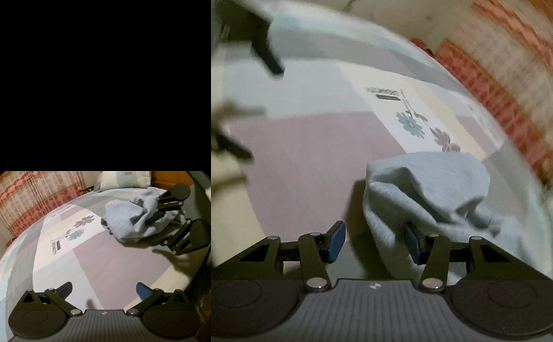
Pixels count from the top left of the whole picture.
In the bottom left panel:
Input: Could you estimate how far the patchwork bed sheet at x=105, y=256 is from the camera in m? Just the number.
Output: 0.243
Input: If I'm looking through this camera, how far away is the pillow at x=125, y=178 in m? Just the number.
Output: 0.706
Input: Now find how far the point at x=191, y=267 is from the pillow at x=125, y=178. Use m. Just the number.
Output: 0.964
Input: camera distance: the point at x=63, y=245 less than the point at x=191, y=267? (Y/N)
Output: N
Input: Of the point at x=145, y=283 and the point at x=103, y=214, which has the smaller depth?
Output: point at x=145, y=283
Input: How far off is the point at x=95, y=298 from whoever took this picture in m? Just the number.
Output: 0.179
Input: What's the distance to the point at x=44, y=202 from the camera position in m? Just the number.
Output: 1.721
